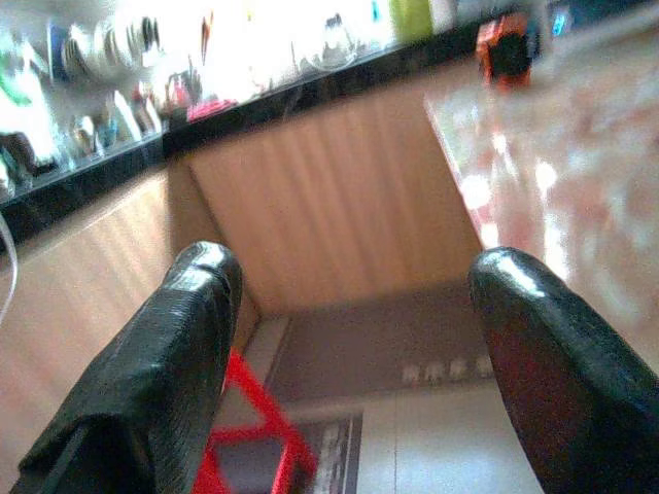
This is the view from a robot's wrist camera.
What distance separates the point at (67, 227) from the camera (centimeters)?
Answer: 84.0 cm
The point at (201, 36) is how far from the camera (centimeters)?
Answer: 134.1 cm
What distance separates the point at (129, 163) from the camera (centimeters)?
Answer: 103.5 cm
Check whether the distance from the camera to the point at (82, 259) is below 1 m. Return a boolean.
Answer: true
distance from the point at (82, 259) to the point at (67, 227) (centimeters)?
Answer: 7.2 cm
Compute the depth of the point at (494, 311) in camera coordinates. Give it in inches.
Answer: 3.5 in
